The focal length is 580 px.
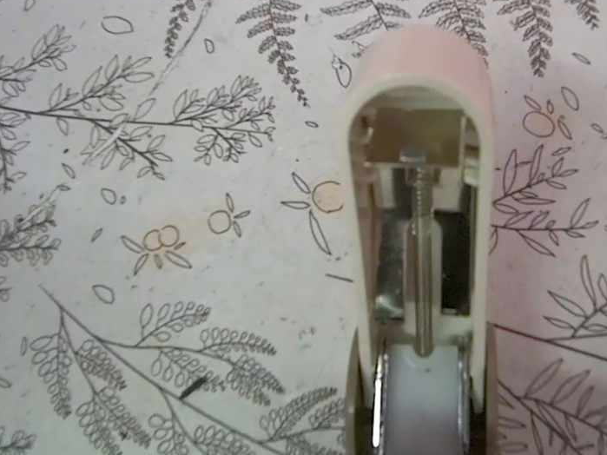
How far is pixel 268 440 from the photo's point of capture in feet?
0.439

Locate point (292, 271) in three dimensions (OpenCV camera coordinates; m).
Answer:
(-0.001, 0.009, 0.144)

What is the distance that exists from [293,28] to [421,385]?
0.102 meters

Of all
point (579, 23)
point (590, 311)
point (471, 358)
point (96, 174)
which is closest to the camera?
point (471, 358)

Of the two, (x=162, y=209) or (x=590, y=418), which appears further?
(x=162, y=209)

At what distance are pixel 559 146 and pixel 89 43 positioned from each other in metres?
0.135

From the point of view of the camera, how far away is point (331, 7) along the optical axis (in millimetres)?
164

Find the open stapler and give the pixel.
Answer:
(422, 161)

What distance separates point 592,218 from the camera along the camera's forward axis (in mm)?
128

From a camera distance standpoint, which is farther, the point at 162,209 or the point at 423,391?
the point at 162,209

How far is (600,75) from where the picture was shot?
0.138 m

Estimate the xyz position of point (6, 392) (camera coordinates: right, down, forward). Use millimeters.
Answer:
(-64, 34, 152)

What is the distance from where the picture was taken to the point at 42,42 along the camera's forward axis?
183 millimetres

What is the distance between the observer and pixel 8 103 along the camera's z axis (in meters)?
0.179

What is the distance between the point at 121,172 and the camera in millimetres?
163

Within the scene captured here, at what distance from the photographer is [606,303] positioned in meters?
0.123

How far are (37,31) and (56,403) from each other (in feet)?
0.328
